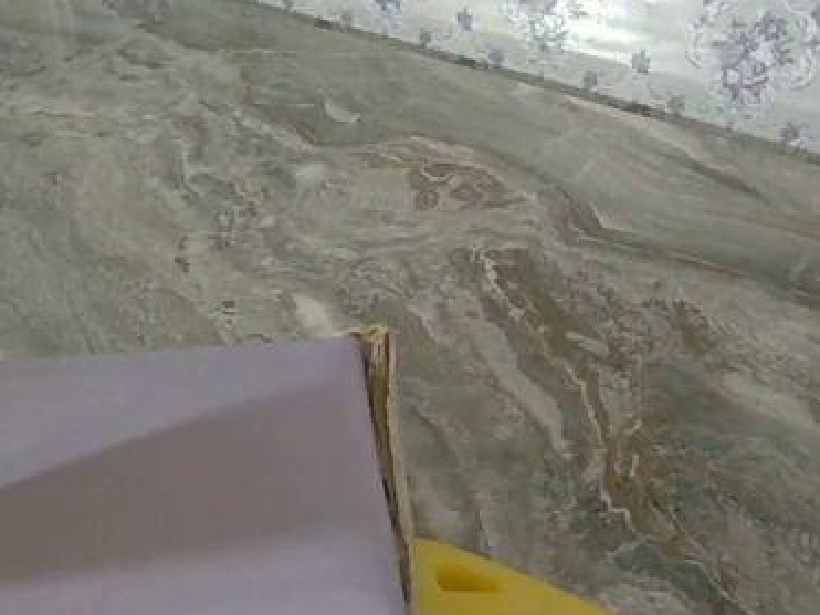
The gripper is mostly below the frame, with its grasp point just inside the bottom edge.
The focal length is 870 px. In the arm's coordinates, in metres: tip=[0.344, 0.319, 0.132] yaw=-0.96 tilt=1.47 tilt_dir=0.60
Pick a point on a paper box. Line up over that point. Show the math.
Paper box: at (131, 556)
Where the gripper would land: (361, 591)
Offset right in the image ≈ -0.017 m
Offset up in the image ≈ -0.020 m, after correcting for the viewing angle (in raw pixels, the point is above the landing spot)
Image right, in the arm's axes = (cos(yaw), sin(yaw)) = (cos(-0.96), sin(-0.96)) = (0.574, -0.819)
Image up, in the arm's axes = (-sin(yaw), cos(yaw)) = (0.819, 0.574)
Move = offset right × image right + offset up × image up = -0.017 × (0.574, -0.819) + (-0.020) × (0.819, 0.574) = (-0.026, 0.002) m
Goal = tip + move = (0.344, 0.319) + (-0.026, 0.002) = (0.318, 0.321) m
Distance to move = √((-0.026)² + 0.002²) = 0.026 m
Lined up before the move (within 0.02 m)? 0.026 ≥ 0.02, so no
